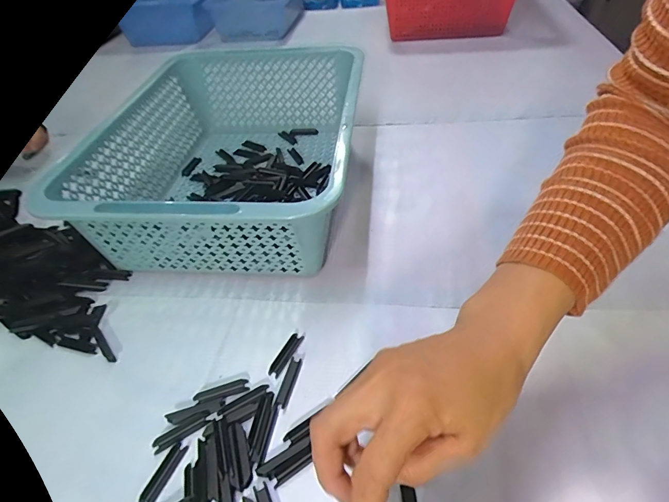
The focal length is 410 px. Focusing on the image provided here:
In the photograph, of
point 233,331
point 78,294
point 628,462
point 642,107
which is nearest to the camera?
point 642,107

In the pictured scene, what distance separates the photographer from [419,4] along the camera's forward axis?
94.5 centimetres

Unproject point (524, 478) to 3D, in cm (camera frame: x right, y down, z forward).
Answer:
(13.1, 15.6, 28.3)

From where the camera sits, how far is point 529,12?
0.947 metres

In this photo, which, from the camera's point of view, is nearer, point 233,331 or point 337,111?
point 233,331

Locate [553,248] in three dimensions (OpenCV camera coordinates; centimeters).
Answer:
(13.0, -0.1, 24.4)

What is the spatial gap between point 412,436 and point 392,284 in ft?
0.770

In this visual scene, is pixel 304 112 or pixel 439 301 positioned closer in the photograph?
pixel 439 301

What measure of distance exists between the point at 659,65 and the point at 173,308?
1.431 ft

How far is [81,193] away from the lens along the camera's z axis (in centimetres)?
42.8

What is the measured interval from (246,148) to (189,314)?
31.2 cm

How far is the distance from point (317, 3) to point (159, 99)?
967 mm

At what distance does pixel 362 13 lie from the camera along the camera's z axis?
1.181m

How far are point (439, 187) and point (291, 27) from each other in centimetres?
86.4

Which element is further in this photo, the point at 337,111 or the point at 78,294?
the point at 337,111

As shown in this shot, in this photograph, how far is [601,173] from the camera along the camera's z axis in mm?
257

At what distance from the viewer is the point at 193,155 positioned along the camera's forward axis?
2.034ft

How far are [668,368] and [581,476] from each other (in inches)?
4.98

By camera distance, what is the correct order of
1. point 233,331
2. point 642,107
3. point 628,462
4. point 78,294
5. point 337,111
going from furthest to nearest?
point 337,111 > point 78,294 > point 233,331 > point 628,462 > point 642,107

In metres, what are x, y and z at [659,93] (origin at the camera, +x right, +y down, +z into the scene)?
(0.202, -0.098, 0.255)

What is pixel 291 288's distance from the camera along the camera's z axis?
16.80 inches

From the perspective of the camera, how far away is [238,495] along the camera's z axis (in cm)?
29.1

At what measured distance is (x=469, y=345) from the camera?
22.3 cm
